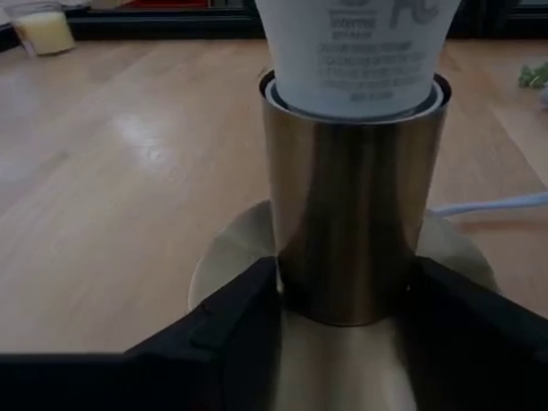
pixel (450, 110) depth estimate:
9.6 in.
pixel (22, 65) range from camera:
14.9 in.
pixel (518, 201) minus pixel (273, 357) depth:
2.2 in.
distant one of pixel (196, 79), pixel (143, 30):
Pixel (143, 30).
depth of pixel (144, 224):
6.8 in.
